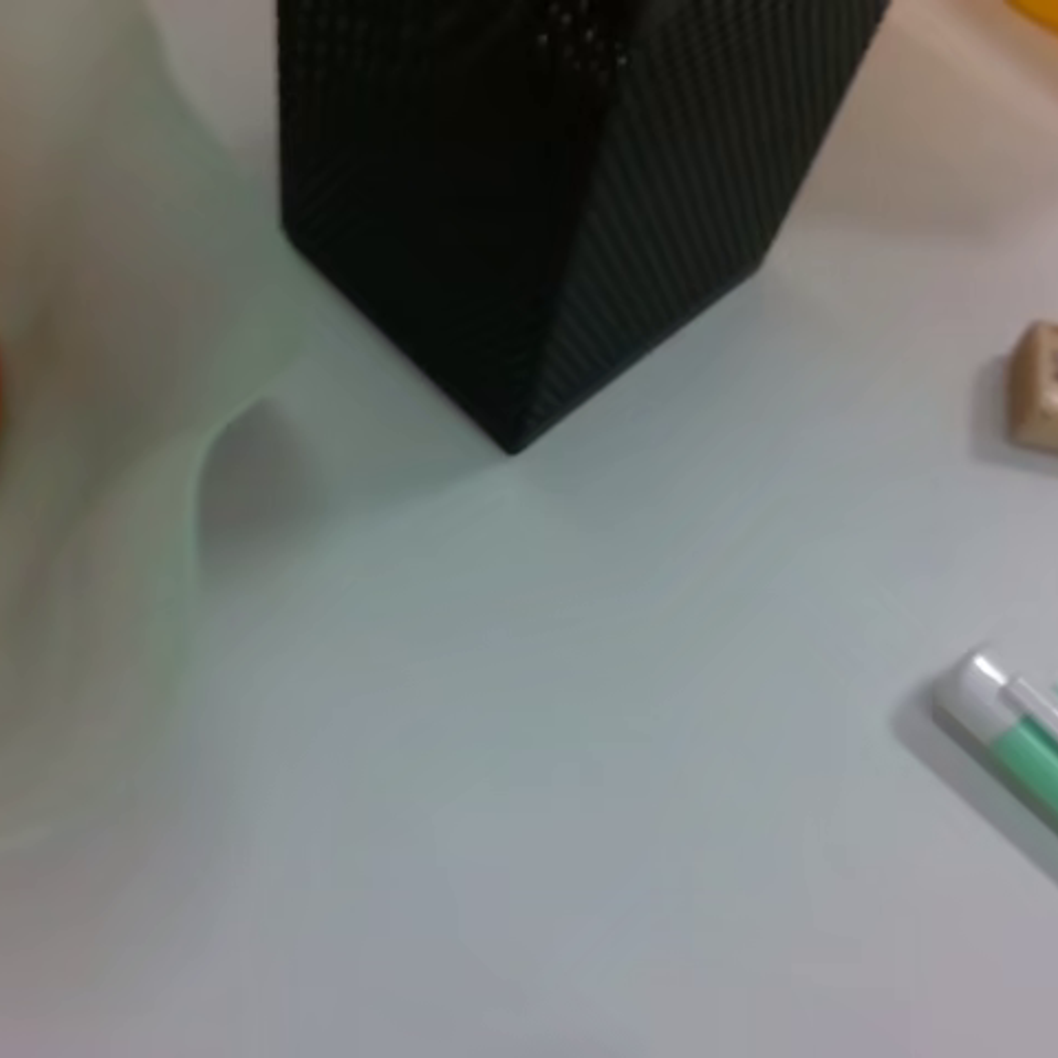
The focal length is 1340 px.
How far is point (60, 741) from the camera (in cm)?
19.4
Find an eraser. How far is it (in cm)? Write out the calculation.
Location: (1050, 386)
Edge pixels: (1039, 322), (1039, 450)
Size in the image = 450 - 322 = 128 px
Actual size ≈ 2.5 cm
Distance = focal length × actual size / size in the image = 1340 × 2.5 / 128 = 26.2 cm
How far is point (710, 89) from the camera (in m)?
0.19
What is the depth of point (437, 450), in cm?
25.8
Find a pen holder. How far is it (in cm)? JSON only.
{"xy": [567, 179], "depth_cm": 19.3}
